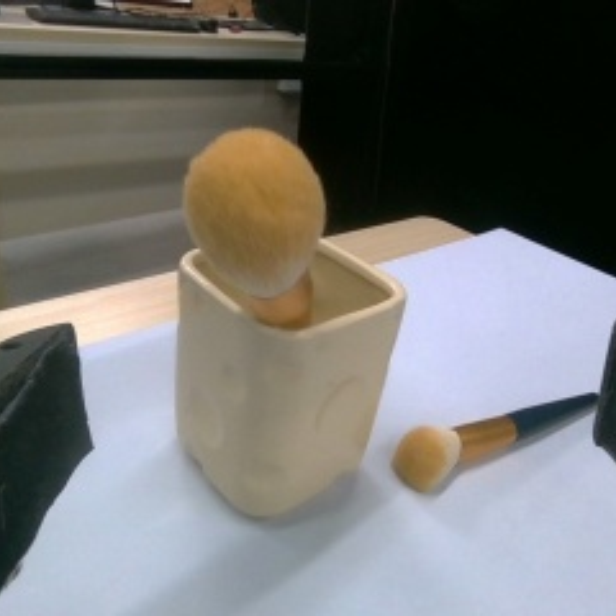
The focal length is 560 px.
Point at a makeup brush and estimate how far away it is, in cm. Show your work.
Location: (252, 186)
Edge pixels: (185, 214), (319, 235)
Size in pixels = √((319 − 185)² + (235 − 214)²) = 136 px
True size ≈ 4.1 cm
Distance = focal length × true size / size in pixels = 560 × 4.1 / 136 = 16.9 cm
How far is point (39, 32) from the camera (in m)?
1.178
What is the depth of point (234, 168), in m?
0.157
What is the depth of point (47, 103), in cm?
129.2
